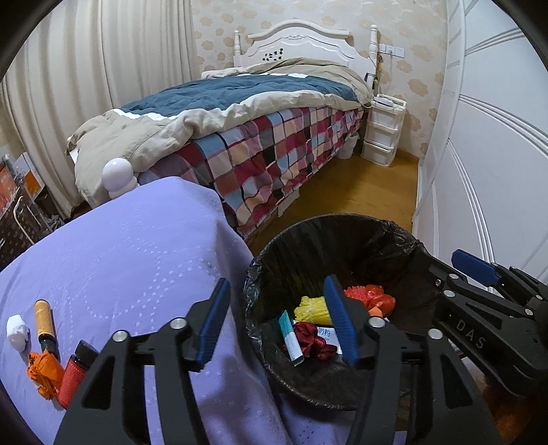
Along the camera's optical axis, how much farther is the surface at column 233, row 380 than the surface at column 394, row 337? Give it in inches. -> Approximately 1.6 inches
Along the viewing direction, how far away is the surface at column 221, row 247? Give it in inches. -> Approximately 8.5 inches
How far into the scene is the surface at column 177, row 341, counting from the camera? Give it in inches. -> Approximately 2.5 inches
depth from camera for the surface at column 359, row 78
Give it in inches. -> Approximately 48.5 inches
Determine the distance from the surface at column 359, row 78 to the surface at column 221, row 247. Give it in inches. -> Approximately 68.1 inches
